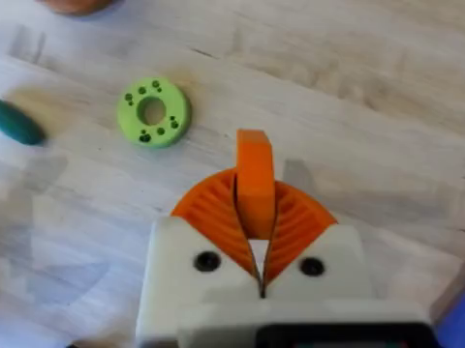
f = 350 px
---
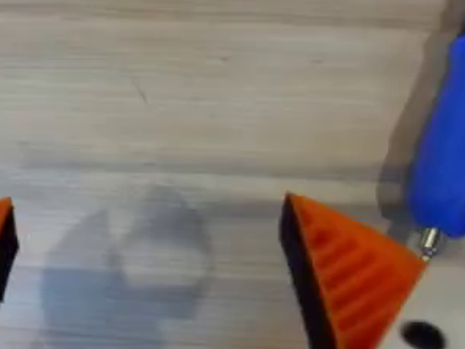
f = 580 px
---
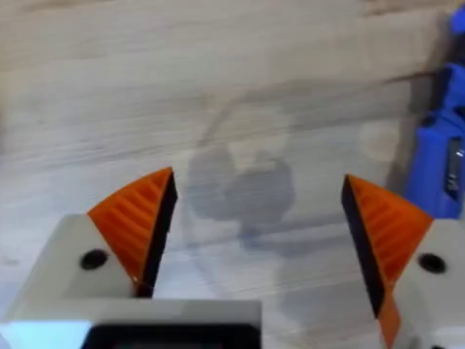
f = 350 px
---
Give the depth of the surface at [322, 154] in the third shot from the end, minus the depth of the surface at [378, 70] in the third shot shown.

5.3 in

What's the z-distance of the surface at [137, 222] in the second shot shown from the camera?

12.7 in

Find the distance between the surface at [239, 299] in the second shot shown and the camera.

12.9 in

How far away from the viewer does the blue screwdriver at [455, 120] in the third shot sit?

10.4 in

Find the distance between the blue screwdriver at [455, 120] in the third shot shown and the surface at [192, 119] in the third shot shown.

8.4 in

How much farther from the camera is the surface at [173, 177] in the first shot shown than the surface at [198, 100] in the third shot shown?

5.8 in

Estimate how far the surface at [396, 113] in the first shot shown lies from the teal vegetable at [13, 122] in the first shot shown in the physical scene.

18.9 in

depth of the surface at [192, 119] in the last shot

12.3 in

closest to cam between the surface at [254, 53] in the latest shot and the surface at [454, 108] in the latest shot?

the surface at [454, 108] in the latest shot

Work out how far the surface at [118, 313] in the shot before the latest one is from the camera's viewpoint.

12.4 in

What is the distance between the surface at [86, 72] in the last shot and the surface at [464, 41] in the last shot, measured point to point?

12.3 in

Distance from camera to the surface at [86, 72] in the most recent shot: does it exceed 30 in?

no

